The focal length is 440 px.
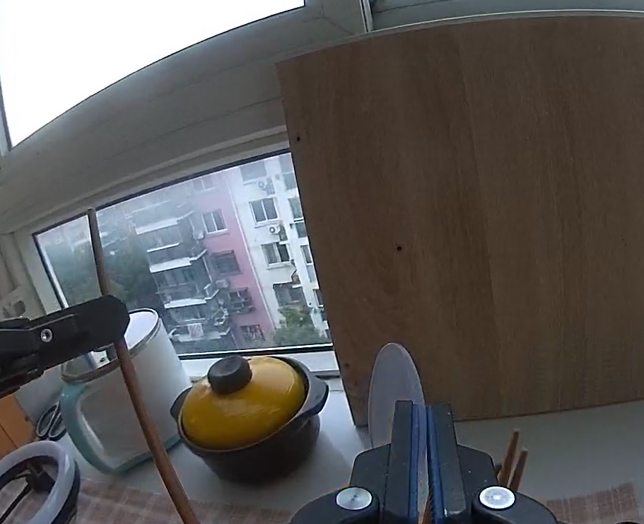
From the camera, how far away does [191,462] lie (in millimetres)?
501

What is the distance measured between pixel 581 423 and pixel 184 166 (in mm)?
554

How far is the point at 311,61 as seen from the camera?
1.274 ft

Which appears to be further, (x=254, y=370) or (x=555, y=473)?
(x=254, y=370)

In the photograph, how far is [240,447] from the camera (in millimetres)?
398

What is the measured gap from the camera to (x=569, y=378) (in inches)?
15.55

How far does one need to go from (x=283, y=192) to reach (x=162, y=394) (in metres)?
0.306

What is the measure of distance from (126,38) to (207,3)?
0.136 m

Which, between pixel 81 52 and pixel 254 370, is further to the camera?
pixel 81 52

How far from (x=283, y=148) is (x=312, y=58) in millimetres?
136

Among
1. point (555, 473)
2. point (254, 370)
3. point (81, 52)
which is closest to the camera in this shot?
point (555, 473)

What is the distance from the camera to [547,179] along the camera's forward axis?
352 mm

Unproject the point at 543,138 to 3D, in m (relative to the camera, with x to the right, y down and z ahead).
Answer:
(0.192, -0.116, 0.343)

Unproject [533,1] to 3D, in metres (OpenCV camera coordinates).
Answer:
(0.205, -0.285, 0.361)

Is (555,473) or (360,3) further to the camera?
(360,3)

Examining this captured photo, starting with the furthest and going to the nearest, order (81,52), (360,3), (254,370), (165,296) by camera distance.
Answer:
(165,296) > (81,52) > (254,370) > (360,3)

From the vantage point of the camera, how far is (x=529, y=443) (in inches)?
15.12

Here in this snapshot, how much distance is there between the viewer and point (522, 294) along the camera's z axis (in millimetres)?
388

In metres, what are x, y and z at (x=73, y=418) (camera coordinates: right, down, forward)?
(-0.317, 0.179, 0.450)

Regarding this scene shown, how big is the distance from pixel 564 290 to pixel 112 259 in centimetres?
67.9

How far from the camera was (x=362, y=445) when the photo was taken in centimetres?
46.0

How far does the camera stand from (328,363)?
0.601 metres

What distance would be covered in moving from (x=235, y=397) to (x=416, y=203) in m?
0.269
